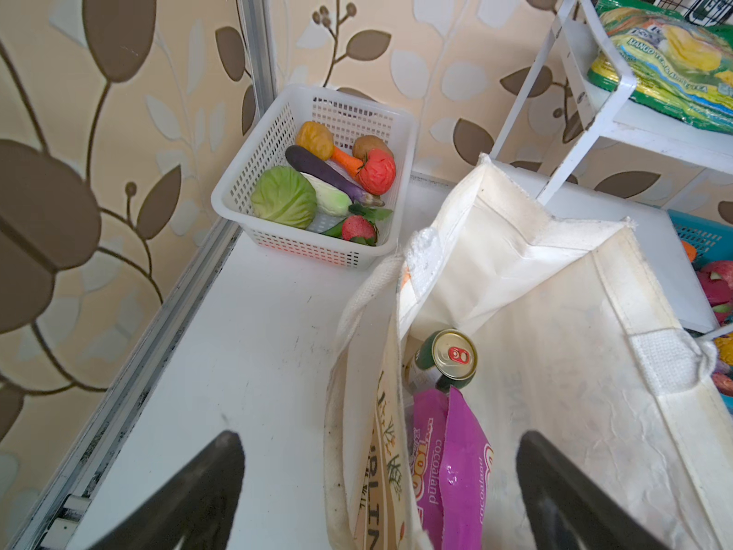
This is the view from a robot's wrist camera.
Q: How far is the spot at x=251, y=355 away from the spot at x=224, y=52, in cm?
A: Roughly 44 cm in a straight line.
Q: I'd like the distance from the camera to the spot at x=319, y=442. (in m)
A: The camera is 0.38 m from the spot at x=319, y=442.
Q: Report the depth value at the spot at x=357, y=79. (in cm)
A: The depth is 58 cm.
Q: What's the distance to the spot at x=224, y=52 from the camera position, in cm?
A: Around 50 cm.
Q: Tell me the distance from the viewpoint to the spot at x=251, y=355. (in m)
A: Roughly 0.43 m.
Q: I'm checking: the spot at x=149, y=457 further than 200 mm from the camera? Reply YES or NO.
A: YES
